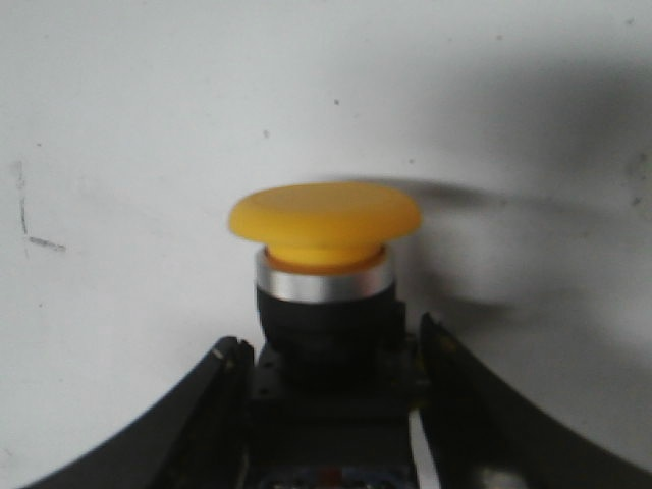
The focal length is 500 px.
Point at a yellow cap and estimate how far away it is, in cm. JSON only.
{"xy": [316, 226], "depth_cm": 9.4}
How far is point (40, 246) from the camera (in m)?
0.175
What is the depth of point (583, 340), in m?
0.119
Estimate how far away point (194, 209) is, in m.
0.151
